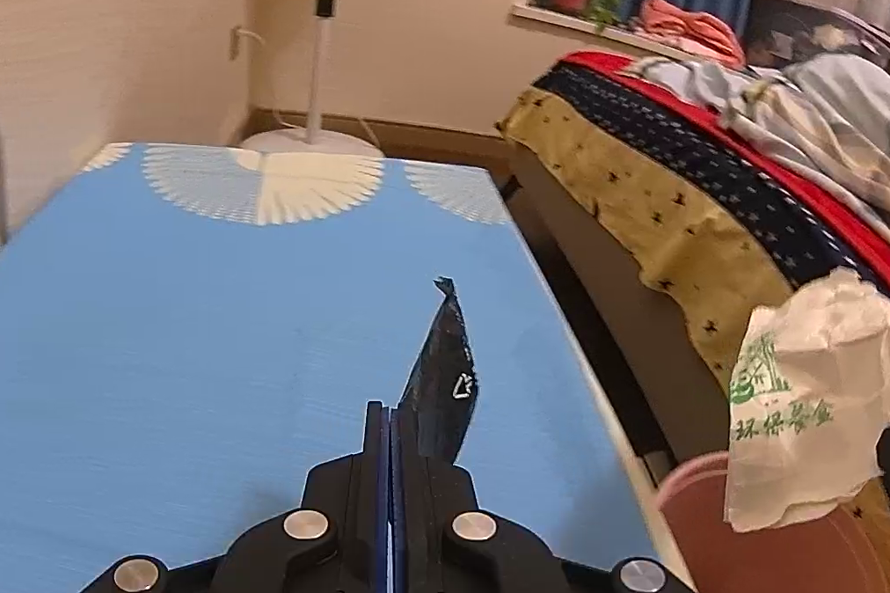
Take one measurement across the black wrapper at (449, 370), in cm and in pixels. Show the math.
Actual size ≈ 1.7 cm
Edge pixels: (415, 361), (476, 378)
Size in the image = √((476 - 415)² + (378 - 361)²) = 63 px
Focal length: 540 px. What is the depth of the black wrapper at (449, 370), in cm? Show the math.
Distance = focal length · actual size / size in the image = 540 · 1.7 / 63 = 14.6 cm
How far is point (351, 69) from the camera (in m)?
1.50
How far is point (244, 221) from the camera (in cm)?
47.7
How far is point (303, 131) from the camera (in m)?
1.48
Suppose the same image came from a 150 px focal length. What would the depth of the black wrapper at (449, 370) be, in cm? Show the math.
Distance = focal length · actual size / size in the image = 150 · 1.7 / 63 = 4.0 cm
